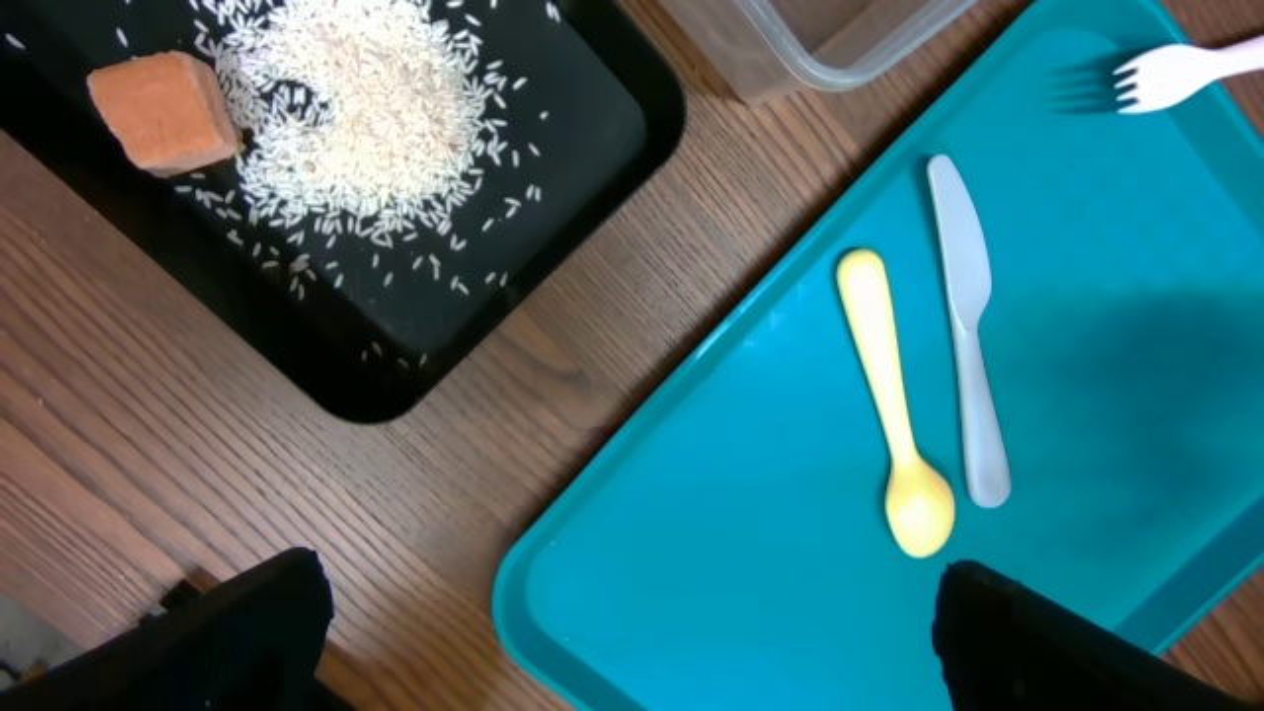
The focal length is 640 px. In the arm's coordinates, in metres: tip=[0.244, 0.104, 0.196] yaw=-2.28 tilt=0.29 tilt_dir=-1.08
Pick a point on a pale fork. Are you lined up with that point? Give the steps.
Pale fork: at (1174, 70)
Spot straight below the gripper: (584, 349)
Gap right in the picture ≈ 0.250 m
Gap up in the picture ≈ 0.125 m
Picture right, in the arm's axes = (cos(yaw), sin(yaw)) = (cos(-2.28), sin(-2.28)) = (-0.651, -0.759)
Picture up, in the arm's axes = (-sin(yaw), cos(yaw)) = (0.759, -0.651)
Move = gap right * picture right + gap up * picture up = 0.250 * (-0.651, -0.759) + 0.125 * (0.759, -0.651) = (-0.068, -0.271) m
New position = tip + move = (0.244, 0.104) + (-0.068, -0.271) = (0.176, -0.167) m
Length of the move = sqrt((-0.068)^2 + (-0.271)^2) = 0.279 m
Lined up (within 0.02 m)? 0.279 >= 0.02, so no
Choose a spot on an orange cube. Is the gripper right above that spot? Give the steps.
Orange cube: at (155, 91)
Spot straight below the gripper: (584, 349)
Gap right in the picture ≈ -0.157 m
Gap up in the picture ≈ 0.102 m
Picture right, in the arm's axes = (cos(yaw), sin(yaw)) = (cos(-2.28), sin(-2.28)) = (-0.651, -0.759)
Picture up, in the arm's axes = (-sin(yaw), cos(yaw)) = (0.759, -0.651)
Move = gap right * picture right + gap up * picture up = -0.157 * (-0.651, -0.759) + 0.102 * (0.759, -0.651) = (0.180, 0.053) m
New position = tip + move = (0.244, 0.104) + (0.180, 0.053) = (0.424, 0.157) m
Length of the move = sqrt(0.180^2 + 0.053^2) = 0.188 m
Lined up (within 0.02 m)? 0.188 >= 0.02, so no
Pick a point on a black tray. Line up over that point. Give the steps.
Black tray: at (603, 85)
Spot straight below the gripper: (584, 349)
Gap right in the picture ≈ 0.009 m
Gap up in the picture ≈ 0.114 m
Picture right, in the arm's axes = (cos(yaw), sin(yaw)) = (cos(-2.28), sin(-2.28)) = (-0.651, -0.759)
Picture up, in the arm's axes = (-sin(yaw), cos(yaw)) = (0.759, -0.651)
Move = gap right * picture right + gap up * picture up = 0.009 * (-0.651, -0.759) + 0.114 * (0.759, -0.651) = (0.081, -0.081) m
New position = tip + move = (0.244, 0.104) + (0.081, -0.081) = (0.325, 0.023) m
Length of the move = sqrt(0.081^2 + (-0.081)^2) = 0.115 m
Already lined up (within 0.02 m)? 0.115 >= 0.02, so no
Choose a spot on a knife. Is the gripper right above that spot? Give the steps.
Knife: at (962, 247)
Spot straight below the gripper: (584, 349)
Gap right in the picture ≈ 0.175 m
Gap up in the picture ≈ 0.048 m
Picture right, in the arm's axes = (cos(yaw), sin(yaw)) = (cos(-2.28), sin(-2.28)) = (-0.651, -0.759)
Picture up, in the arm's axes = (-sin(yaw), cos(yaw)) = (0.759, -0.651)
Move = gap right * picture right + gap up * picture up = 0.175 * (-0.651, -0.759) + 0.048 * (0.759, -0.651) = (-0.077, -0.164) m
New position = tip + move = (0.244, 0.104) + (-0.077, -0.164) = (0.167, -0.060) m
Length of the move = sqrt((-0.077)^2 + (-0.164)^2) = 0.181 m
Lined up (within 0.02 m)? 0.181 >= 0.02, so no
